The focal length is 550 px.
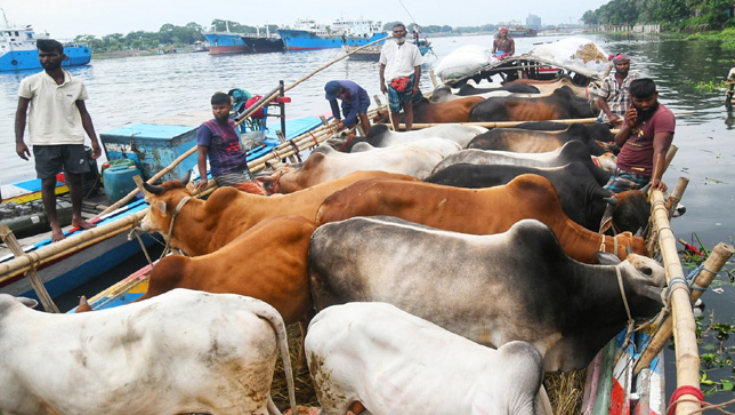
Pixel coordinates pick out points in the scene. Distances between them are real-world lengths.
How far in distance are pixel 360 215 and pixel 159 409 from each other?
1944mm

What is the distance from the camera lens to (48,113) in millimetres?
5497

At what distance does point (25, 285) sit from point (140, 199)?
270cm

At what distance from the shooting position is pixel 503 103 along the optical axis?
361 inches

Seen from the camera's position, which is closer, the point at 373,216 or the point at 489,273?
the point at 489,273

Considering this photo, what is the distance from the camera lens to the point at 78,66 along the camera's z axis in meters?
62.2

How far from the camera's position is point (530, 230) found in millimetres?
3417

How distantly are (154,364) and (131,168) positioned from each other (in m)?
5.98

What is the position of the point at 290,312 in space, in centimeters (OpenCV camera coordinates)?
(-55, 75, 403)

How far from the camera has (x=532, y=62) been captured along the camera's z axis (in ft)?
40.7

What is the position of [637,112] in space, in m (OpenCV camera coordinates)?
(2.50, -0.88, 4.98)

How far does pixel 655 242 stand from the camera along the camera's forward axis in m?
4.25

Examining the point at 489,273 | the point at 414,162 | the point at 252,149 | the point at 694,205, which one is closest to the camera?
the point at 489,273

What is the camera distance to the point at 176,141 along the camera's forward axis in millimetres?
8689

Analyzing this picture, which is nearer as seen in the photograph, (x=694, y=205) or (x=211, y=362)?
(x=211, y=362)

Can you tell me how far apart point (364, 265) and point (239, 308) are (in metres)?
0.98

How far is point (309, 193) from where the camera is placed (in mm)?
4978

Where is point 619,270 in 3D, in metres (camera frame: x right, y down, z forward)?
(1.60, 0.40, 3.44)

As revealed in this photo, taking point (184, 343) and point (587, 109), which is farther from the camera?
point (587, 109)

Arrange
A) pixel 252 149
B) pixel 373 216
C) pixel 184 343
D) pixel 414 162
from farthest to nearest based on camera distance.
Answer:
pixel 252 149
pixel 414 162
pixel 373 216
pixel 184 343

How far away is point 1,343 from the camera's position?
312 cm

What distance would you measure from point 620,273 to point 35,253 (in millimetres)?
4103

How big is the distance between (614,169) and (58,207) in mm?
7189
